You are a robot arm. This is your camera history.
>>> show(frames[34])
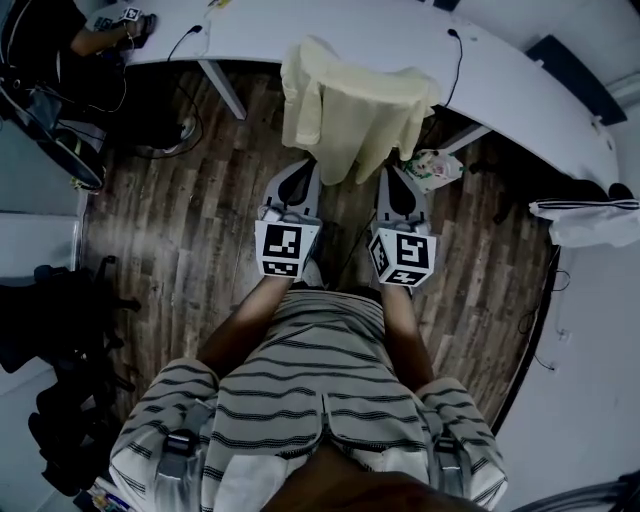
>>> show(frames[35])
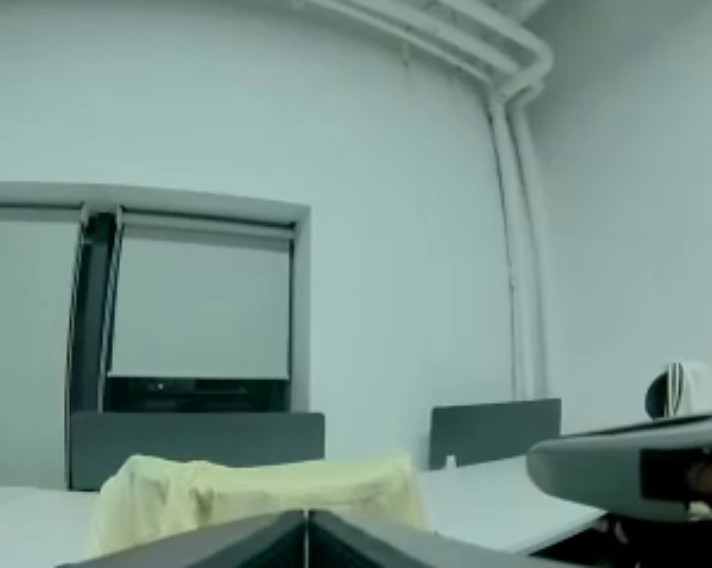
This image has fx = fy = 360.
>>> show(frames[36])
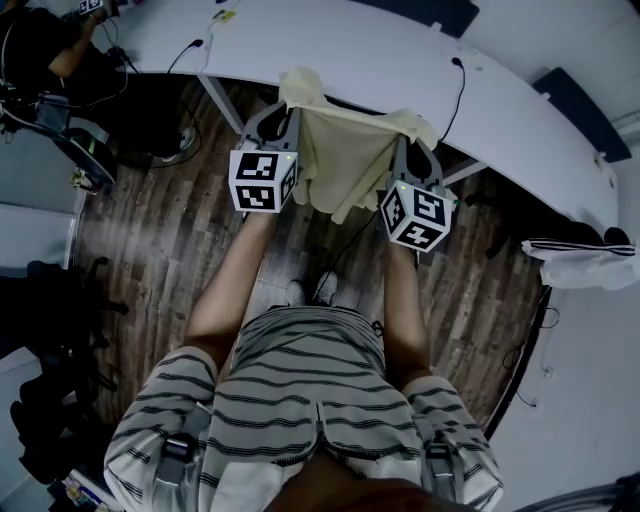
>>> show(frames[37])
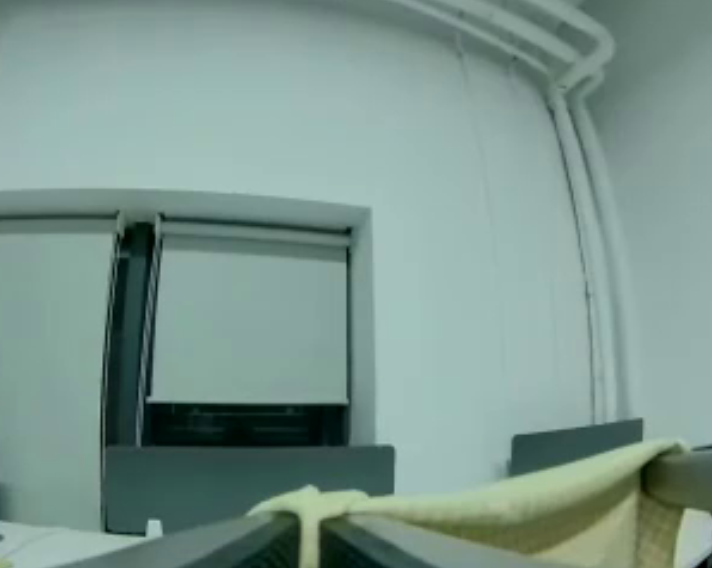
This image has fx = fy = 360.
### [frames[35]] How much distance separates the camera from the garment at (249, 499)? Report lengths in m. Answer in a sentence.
The z-distance from the camera to the garment at (249, 499) is 0.24 metres.

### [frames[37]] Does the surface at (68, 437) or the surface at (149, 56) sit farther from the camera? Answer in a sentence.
Of the surface at (68, 437) and the surface at (149, 56), the one sitting further away is the surface at (149, 56).

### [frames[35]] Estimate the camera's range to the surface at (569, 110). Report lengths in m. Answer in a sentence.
The depth of the surface at (569, 110) is 1.90 metres.

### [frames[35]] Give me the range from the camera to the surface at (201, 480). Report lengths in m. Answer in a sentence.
From where the picture was taken, the surface at (201, 480) is about 0.24 metres away.

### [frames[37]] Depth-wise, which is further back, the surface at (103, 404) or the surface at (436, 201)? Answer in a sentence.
Between the surface at (436, 201) and the surface at (103, 404), the one that lies farther from the camera is the surface at (436, 201).

